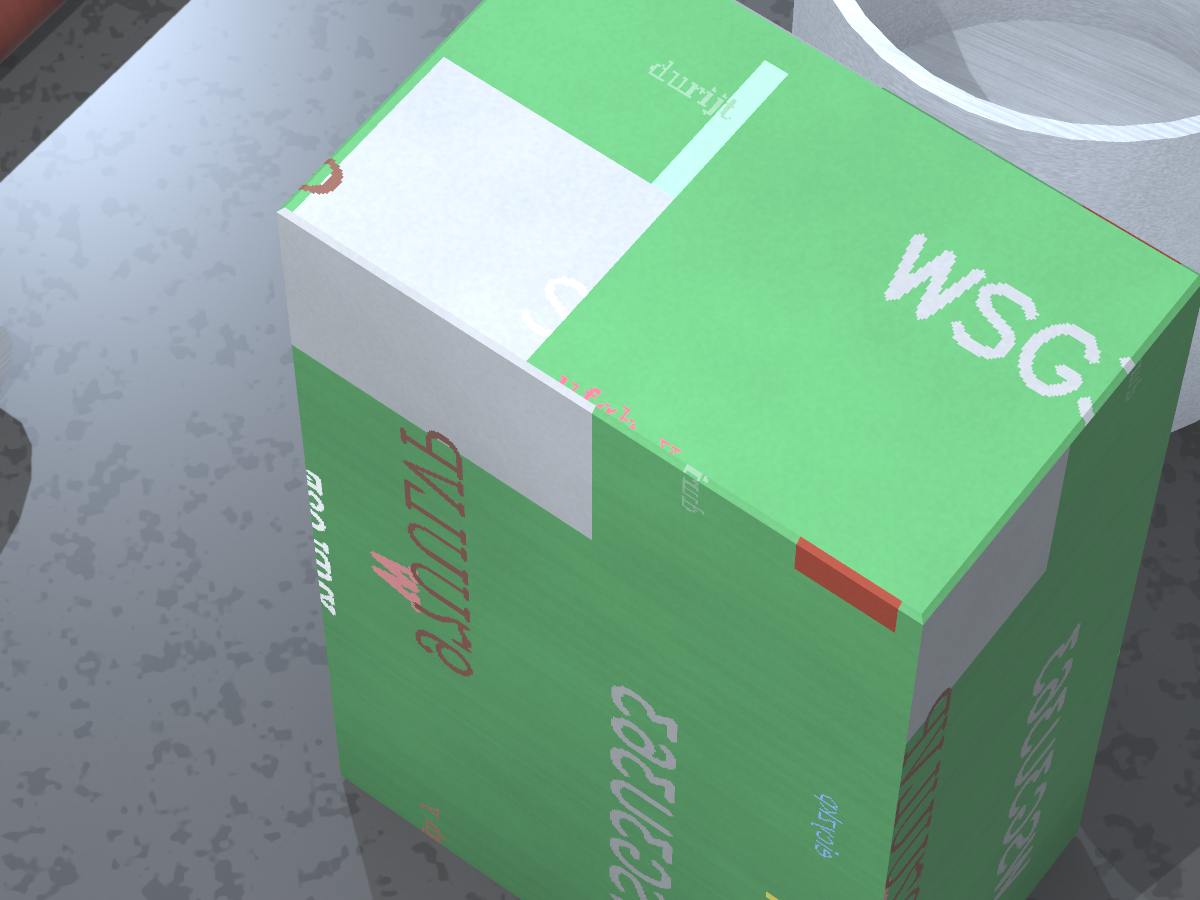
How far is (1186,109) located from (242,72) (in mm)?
168

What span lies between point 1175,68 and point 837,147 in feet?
0.699

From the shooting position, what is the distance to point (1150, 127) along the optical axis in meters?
0.599

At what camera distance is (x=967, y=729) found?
1.730 feet

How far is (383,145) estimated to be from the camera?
0.512 m

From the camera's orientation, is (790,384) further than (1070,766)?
No

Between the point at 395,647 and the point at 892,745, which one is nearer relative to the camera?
the point at 892,745

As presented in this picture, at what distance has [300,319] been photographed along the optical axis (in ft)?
1.727

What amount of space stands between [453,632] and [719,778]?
0.155ft

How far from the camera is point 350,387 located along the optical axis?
53.2 cm

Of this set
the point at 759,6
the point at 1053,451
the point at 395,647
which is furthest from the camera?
the point at 759,6

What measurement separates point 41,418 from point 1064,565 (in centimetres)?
21.9

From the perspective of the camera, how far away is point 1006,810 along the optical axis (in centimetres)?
57.8

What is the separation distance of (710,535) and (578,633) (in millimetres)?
51

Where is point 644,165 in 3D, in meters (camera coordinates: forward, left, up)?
(0.511, -0.006, 0.036)

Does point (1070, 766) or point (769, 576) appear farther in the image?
point (1070, 766)

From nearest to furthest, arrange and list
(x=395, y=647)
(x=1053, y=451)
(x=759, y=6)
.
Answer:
(x=1053, y=451), (x=395, y=647), (x=759, y=6)

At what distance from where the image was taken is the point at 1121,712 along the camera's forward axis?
647mm

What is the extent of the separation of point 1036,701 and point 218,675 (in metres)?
0.155

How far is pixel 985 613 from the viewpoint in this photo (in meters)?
0.500

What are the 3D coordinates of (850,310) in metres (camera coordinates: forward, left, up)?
(0.499, -0.031, 0.017)

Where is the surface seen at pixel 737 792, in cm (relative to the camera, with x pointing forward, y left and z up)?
(54.6, -1.9, -4.7)

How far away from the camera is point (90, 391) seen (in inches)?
26.74
